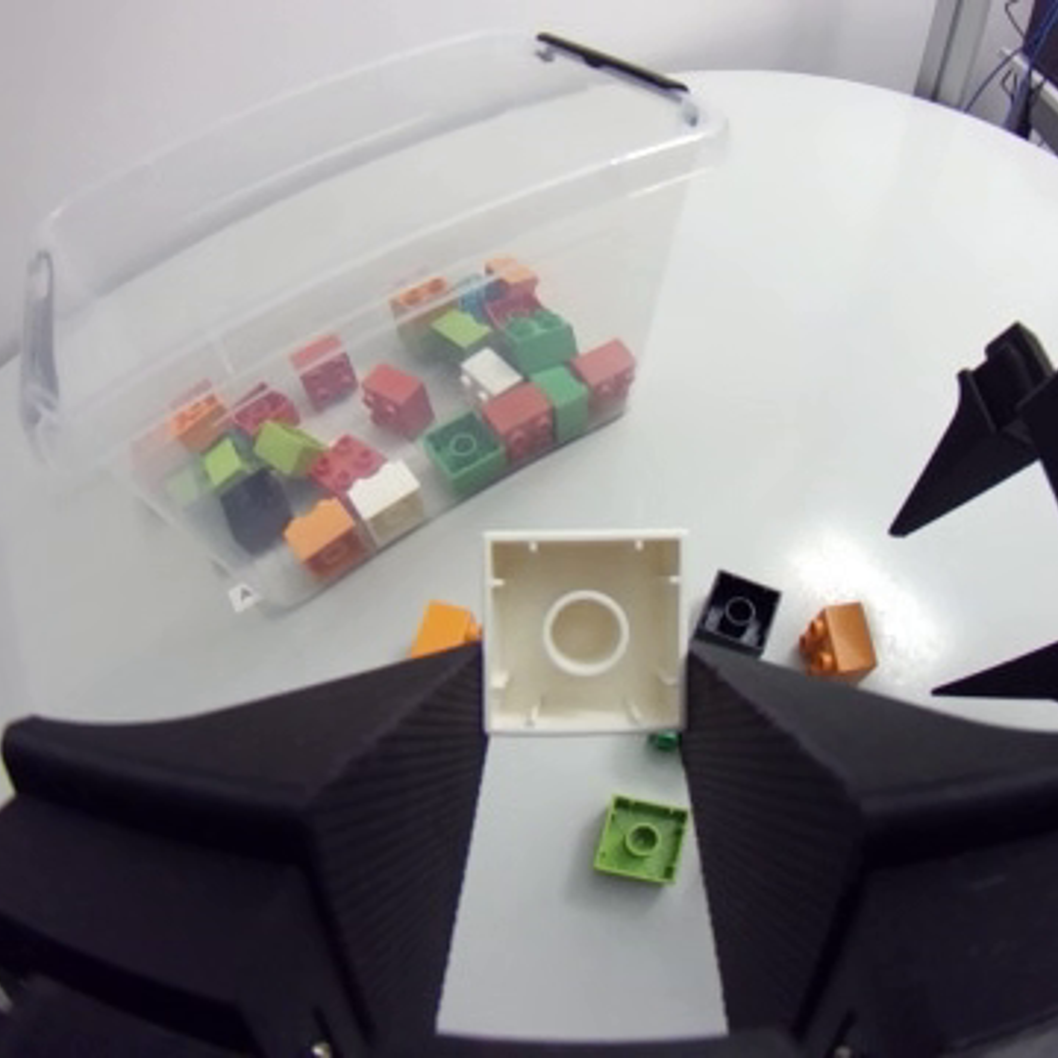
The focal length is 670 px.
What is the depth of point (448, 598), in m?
0.31
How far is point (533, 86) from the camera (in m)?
0.32
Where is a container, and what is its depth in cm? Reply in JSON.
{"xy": [263, 218], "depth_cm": 30.4}
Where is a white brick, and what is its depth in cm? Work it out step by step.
Position in the image: (586, 624)
Endpoints: (583, 536), (583, 730)
Apparent size = 730 - 536 = 194 px
Physical size ≈ 3.2 cm
Distance from the camera = focal length * physical size / apparent size = 670 * 3.2 / 194 = 11.1 cm
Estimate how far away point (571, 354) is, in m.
0.30
